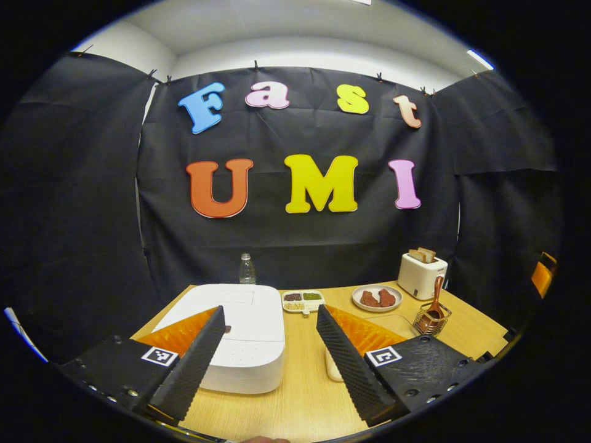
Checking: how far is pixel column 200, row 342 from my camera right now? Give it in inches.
3.2 inches.
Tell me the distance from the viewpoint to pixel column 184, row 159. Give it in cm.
76.0 centimetres.
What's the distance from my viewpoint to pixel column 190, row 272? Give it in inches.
31.3 inches.
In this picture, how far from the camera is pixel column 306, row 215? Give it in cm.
86.4 centimetres.
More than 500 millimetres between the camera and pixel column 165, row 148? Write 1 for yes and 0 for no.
1
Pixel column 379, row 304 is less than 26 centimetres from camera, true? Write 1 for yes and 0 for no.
0
